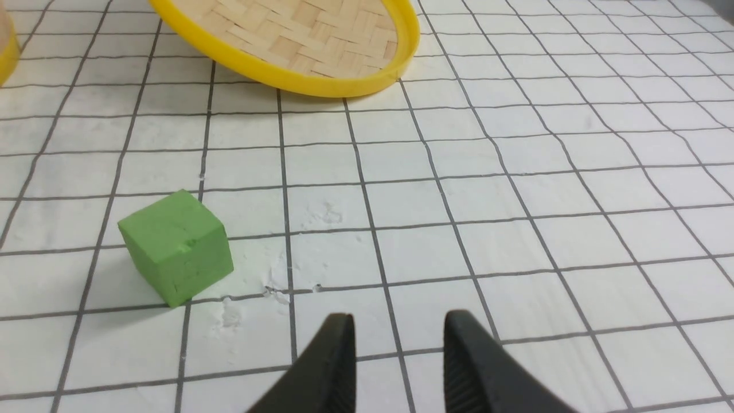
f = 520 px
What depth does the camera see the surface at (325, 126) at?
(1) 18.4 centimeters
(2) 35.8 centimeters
(2) 35.8 centimeters
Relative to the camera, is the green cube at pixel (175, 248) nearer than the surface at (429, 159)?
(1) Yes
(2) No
(1) Yes
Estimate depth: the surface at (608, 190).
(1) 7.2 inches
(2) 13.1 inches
(2) 13.1 inches
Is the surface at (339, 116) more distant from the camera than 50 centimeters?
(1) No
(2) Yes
(1) No
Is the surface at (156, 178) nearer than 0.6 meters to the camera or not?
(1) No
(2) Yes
(2) Yes
